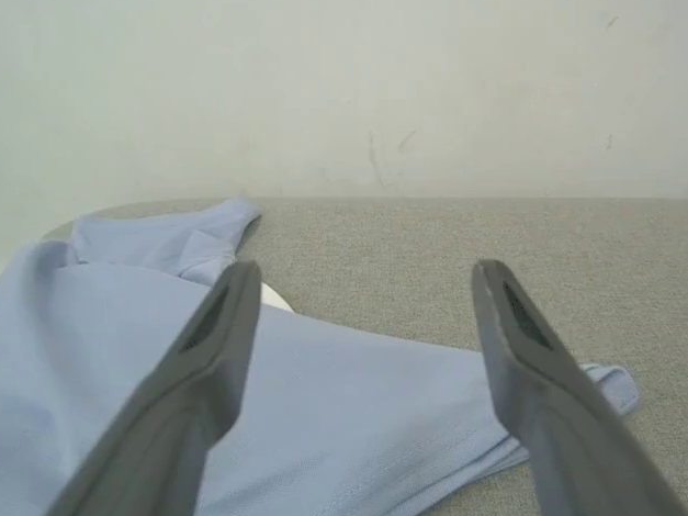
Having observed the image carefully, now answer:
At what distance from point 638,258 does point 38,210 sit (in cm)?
66.3

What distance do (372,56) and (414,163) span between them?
132mm

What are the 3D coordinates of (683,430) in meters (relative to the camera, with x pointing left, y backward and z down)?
(-0.159, -0.250, 0.082)

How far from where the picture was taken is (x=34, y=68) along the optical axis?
1.860 ft

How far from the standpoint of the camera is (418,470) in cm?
23.8

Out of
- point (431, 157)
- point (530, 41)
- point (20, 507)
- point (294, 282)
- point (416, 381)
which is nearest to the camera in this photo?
point (20, 507)

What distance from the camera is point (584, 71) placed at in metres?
0.523

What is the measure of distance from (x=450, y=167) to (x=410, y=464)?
423 millimetres

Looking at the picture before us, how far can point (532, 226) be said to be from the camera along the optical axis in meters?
0.411

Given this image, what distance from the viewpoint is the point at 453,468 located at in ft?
0.780

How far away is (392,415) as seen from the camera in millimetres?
245

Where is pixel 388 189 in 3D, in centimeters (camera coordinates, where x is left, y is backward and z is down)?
(-5.2, -62.8, -7.9)

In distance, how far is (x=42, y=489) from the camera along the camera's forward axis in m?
0.226

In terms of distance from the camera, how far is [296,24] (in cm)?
51.7

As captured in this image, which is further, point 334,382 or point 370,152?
point 370,152

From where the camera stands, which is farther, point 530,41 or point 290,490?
point 530,41

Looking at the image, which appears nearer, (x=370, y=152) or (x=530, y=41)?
(x=530, y=41)

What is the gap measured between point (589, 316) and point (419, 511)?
157 millimetres

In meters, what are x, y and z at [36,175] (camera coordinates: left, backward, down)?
(0.361, -0.652, -0.098)

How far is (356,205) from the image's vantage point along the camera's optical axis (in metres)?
0.470

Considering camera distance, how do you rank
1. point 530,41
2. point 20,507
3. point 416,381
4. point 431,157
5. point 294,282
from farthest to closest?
point 431,157
point 530,41
point 294,282
point 416,381
point 20,507

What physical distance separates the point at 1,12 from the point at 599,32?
1.949 feet

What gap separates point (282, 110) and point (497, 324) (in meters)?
0.526
